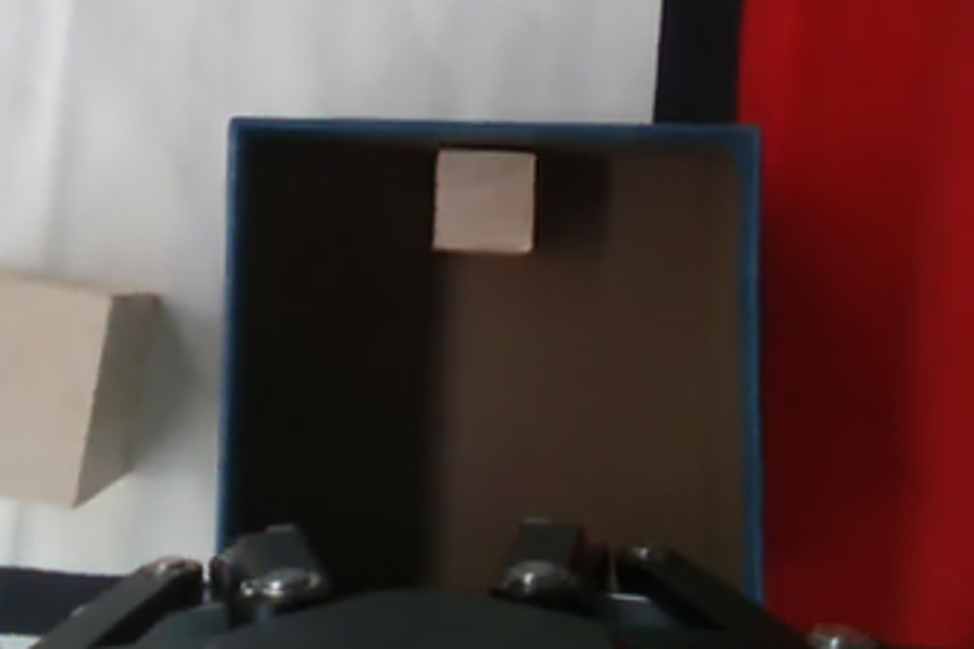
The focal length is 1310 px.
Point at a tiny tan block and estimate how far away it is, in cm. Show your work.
Location: (488, 178)
Opposite edges: (436, 202), (534, 202)
Size in the image = 534 - 436 = 98 px
True size: about 3.0 cm
Depth = focal length * true size / size in the image = 1310 * 3.0 / 98 = 40.1 cm
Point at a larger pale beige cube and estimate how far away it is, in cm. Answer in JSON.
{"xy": [10, 395], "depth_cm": 36.0}
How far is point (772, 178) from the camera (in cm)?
42.5
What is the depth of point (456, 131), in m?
0.36
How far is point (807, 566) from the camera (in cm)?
41.6
